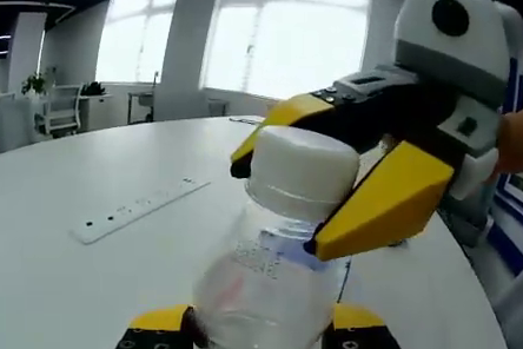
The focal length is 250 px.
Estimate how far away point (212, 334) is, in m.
0.082
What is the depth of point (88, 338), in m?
0.142
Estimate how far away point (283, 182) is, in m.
0.066
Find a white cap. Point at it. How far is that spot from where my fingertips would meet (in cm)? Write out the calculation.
Where the fingertips would meet: at (252, 293), depth ≈ 12.4 cm
White cap: at (308, 168), depth ≈ 6.3 cm
Forward = object depth - fingertip depth = 6.3 - 12.4 = -6.1 cm
Right of the fingertips ≈ 1.6 cm
Down from the fingertips ≈ -5.8 cm
Total distance = √(forward² + right² + down²) = √((-6.1)² + 1.6² + (-5.8)²) = 8.6 cm
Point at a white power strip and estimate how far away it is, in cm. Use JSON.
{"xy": [139, 210], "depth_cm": 34.0}
